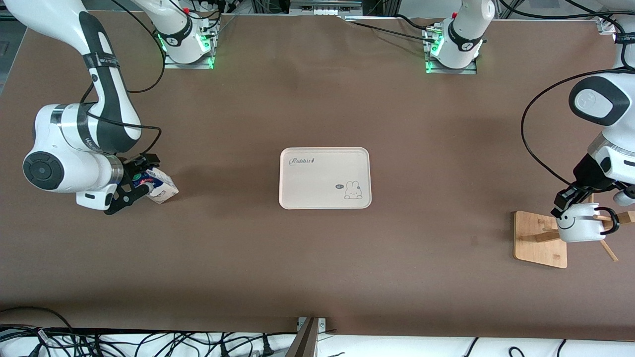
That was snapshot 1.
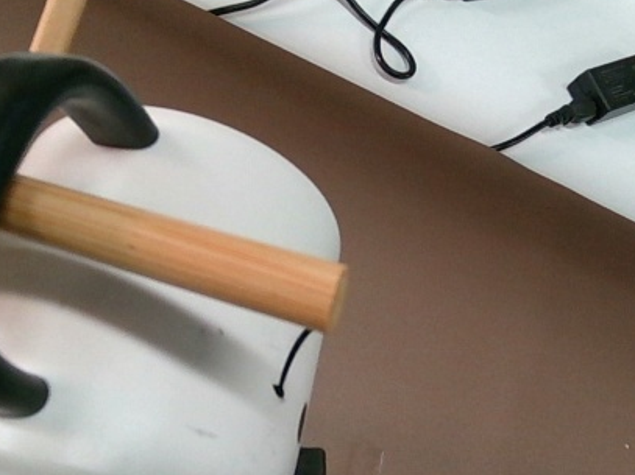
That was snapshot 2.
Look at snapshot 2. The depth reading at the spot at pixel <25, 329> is 11.1 cm.
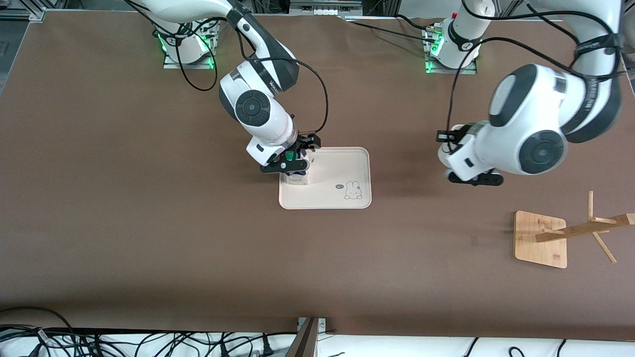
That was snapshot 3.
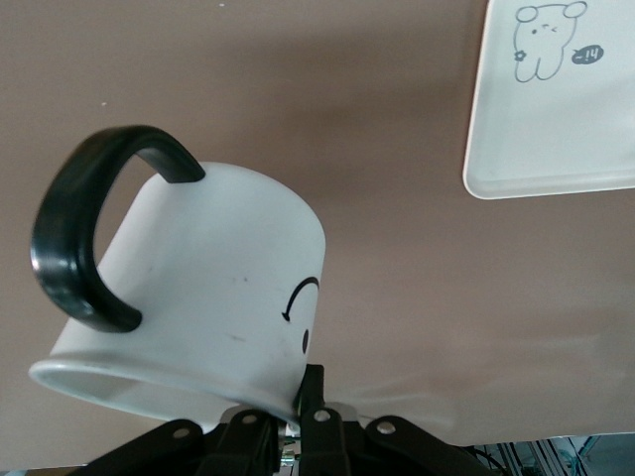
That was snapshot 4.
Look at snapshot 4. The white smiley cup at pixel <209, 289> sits 11.7 cm from the camera.
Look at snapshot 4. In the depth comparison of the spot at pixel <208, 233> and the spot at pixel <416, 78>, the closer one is the spot at pixel <208, 233>.
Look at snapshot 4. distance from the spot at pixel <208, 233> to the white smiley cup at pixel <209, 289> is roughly 2.0 cm
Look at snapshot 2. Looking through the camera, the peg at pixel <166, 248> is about 8.4 cm away.
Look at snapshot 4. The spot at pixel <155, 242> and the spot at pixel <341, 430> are 8.1 cm apart.
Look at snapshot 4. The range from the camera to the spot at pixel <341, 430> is 11.1 cm.
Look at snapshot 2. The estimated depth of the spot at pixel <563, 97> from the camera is 57.6 cm.
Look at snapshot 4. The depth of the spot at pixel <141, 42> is 33.1 cm.
